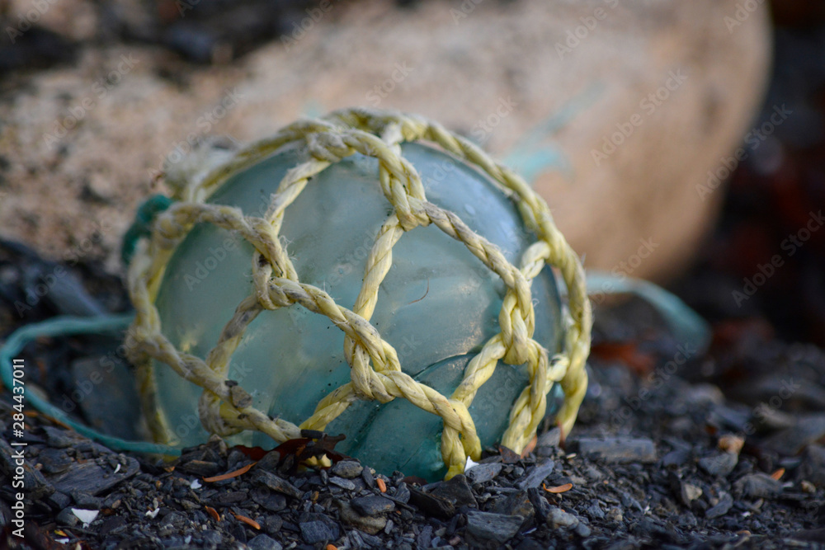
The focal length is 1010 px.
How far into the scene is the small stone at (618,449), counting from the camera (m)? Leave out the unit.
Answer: 0.240
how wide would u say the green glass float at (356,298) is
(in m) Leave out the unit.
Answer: 0.096
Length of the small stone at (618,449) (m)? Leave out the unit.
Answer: 0.019
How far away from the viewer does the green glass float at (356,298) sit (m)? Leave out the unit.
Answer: 0.207
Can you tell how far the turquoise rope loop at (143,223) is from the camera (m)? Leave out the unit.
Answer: 0.247
